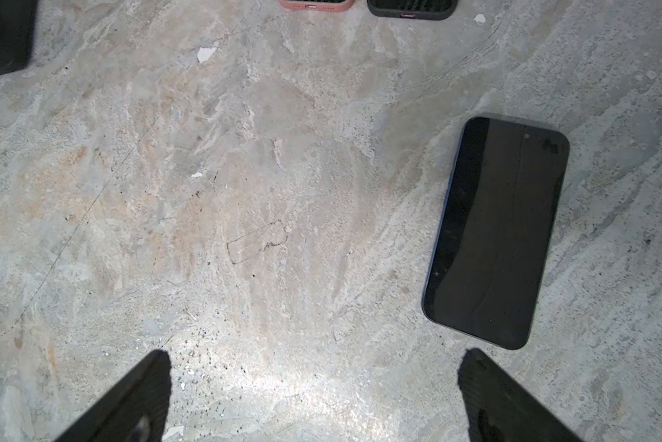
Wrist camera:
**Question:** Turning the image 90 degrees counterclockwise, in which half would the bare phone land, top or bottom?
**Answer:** Top

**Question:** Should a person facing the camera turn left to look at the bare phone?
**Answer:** Yes

